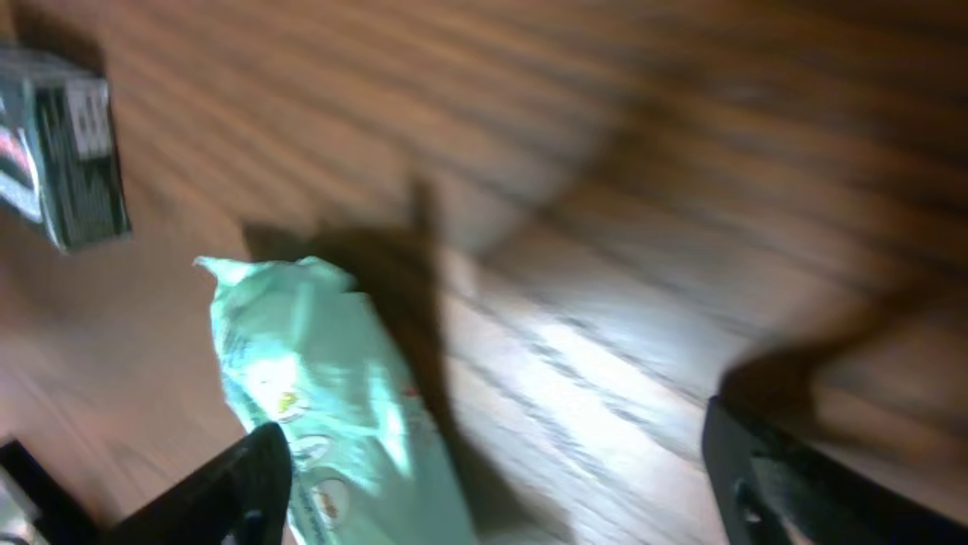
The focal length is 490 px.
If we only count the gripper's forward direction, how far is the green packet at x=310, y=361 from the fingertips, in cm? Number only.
3.0
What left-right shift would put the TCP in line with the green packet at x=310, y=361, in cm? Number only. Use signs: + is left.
4.2
